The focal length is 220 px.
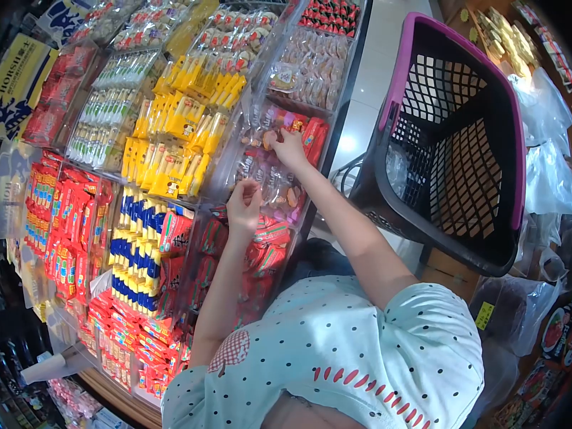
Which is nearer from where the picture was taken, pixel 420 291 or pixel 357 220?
pixel 420 291

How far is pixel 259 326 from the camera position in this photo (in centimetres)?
25.4

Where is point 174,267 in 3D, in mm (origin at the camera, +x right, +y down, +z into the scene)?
(-226, 107, 400)

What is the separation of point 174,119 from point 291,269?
1.628 feet

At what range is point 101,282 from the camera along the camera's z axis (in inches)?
14.93

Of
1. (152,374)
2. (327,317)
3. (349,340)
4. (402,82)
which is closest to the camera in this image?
(349,340)

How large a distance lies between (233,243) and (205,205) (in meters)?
0.206

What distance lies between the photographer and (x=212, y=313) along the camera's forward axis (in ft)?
1.190

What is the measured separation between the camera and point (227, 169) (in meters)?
0.528

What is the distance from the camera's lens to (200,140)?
39.5 cm

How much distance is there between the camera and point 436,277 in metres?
1.078

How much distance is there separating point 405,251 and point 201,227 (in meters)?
1.619

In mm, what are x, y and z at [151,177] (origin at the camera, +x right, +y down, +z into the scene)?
(-248, -71, 350)

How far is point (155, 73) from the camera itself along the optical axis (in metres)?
0.351

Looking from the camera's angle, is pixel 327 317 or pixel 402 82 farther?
pixel 402 82

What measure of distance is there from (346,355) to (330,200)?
0.259 meters

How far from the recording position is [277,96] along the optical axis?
1.721ft

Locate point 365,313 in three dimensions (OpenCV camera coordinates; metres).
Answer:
(0.086, 0.104, 0.206)

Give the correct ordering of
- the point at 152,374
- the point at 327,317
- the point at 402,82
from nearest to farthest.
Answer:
the point at 327,317
the point at 402,82
the point at 152,374

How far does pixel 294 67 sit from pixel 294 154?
0.957 ft

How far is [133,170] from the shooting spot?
1.223 feet

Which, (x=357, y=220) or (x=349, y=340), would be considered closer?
(x=349, y=340)

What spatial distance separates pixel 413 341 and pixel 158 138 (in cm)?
48.9
